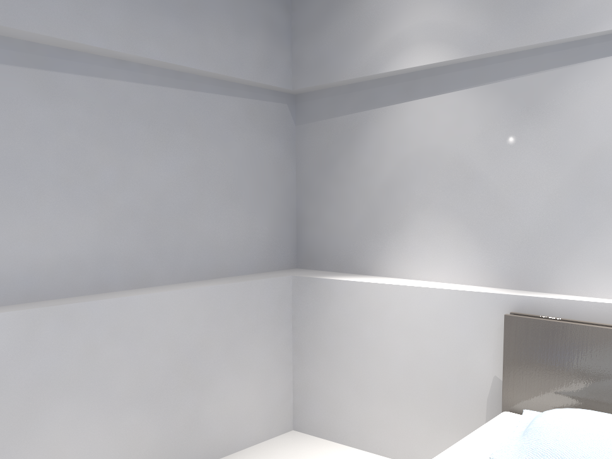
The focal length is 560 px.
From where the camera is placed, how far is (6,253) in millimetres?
2291

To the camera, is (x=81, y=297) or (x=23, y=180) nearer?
(x=23, y=180)

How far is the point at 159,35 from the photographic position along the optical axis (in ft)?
8.74

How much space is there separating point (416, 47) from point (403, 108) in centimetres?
33

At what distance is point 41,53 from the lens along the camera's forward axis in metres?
2.37

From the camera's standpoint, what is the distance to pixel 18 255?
7.63 feet

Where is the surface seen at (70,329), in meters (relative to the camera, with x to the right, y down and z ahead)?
(-0.98, 0.42, 2.34)

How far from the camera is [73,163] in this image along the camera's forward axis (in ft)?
8.16

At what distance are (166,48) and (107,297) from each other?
1.21 metres

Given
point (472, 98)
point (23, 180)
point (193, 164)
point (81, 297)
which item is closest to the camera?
point (23, 180)

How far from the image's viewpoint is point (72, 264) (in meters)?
2.49

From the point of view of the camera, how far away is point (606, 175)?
2.34 m

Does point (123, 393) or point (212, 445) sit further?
point (212, 445)

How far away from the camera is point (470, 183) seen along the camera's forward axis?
275 cm

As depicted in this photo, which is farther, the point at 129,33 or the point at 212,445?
the point at 212,445

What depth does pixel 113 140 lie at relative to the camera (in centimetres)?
263

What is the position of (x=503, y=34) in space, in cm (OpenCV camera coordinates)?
(90, -88, 254)

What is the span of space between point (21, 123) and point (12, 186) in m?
0.27

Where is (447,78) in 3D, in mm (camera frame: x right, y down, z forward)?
(712, -758, 2812)

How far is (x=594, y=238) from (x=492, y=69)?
0.91m

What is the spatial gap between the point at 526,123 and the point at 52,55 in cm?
212

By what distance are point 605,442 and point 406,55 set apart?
1.96 meters

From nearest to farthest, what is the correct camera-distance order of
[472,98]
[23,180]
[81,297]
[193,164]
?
[23,180] < [81,297] < [472,98] < [193,164]
